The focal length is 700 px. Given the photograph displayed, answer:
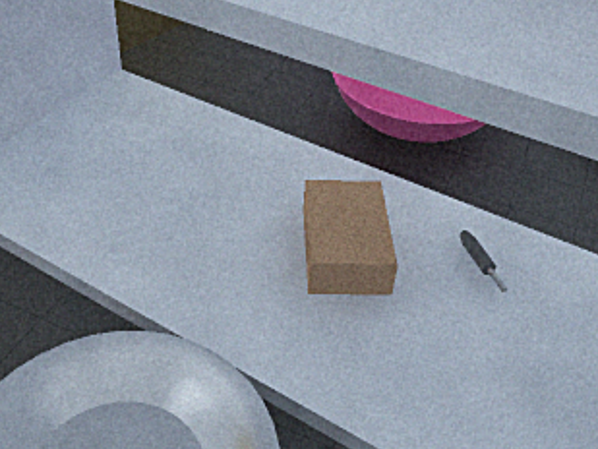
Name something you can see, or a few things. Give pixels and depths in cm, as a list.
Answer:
- box [347, 239]: 42.6 cm

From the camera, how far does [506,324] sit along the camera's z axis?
421mm

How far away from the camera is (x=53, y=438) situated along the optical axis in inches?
14.23

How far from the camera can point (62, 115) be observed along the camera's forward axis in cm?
54.9

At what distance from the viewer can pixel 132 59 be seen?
64.5cm

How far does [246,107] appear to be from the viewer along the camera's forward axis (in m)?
0.595

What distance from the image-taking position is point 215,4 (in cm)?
24.7

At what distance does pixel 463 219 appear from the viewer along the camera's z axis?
48.5cm
